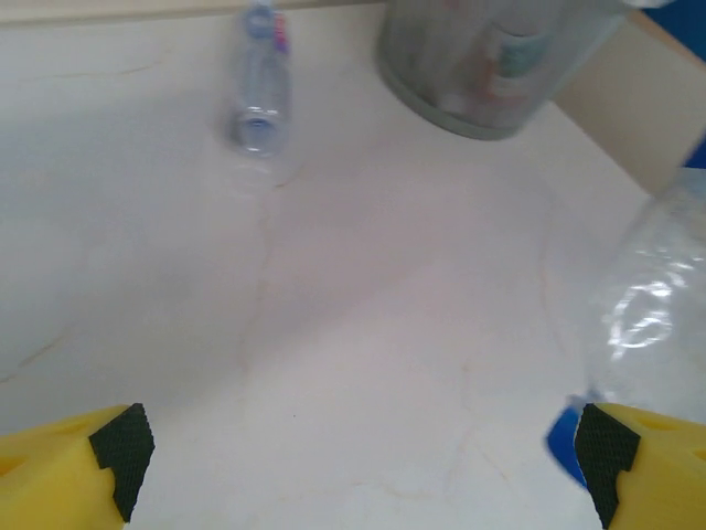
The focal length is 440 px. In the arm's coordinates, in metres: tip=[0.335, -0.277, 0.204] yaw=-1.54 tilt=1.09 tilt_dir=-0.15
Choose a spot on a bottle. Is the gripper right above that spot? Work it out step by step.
Bottle: pixel (258, 124)
Going straight down, the gripper lands at: (253, 512)
Offset right in the image ≈ -0.035 m
Offset up in the image ≈ 0.261 m
Image right, in the arm's axes = (cos(yaw), sin(yaw)) = (cos(-1.54), sin(-1.54)) = (0.031, -1.000)
Image up, in the arm's axes = (-sin(yaw), cos(yaw)) = (1.000, 0.031)
Move = offset right · image right + offset up · image up = -0.035 · (0.031, -1.000) + 0.261 · (1.000, 0.031) = (0.260, 0.043) m
Goal = tip + move = (0.335, -0.277) + (0.260, 0.043) = (0.595, -0.234) m
Length of the move = √(0.260² + 0.043²) = 0.264 m
Lined up (within 0.02 m)? 0.264 ≥ 0.02, so no
